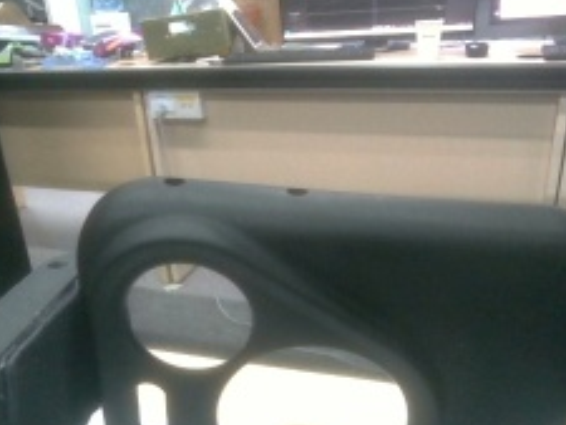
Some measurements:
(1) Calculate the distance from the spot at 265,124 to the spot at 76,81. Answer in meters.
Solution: 0.60
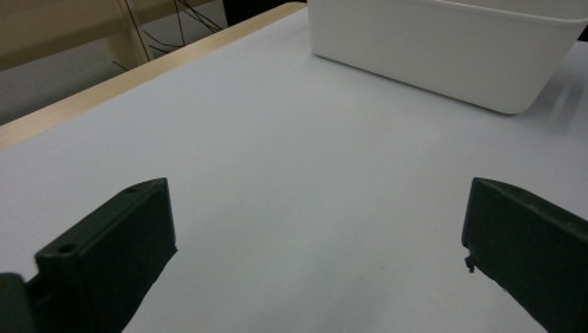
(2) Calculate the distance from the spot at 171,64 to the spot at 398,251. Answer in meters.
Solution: 0.42
